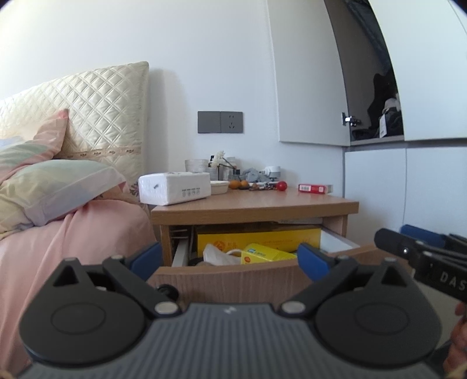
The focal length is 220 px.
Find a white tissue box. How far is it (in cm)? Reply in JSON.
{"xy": [175, 188], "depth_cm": 39.8}
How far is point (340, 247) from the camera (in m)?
0.382
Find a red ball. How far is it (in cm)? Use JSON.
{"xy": [282, 185], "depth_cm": 62.3}
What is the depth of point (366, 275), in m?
0.078
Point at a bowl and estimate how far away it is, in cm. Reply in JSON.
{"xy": [219, 186], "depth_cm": 56.5}
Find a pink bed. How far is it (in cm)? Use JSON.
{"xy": [73, 239], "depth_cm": 25.9}
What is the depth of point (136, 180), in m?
0.649
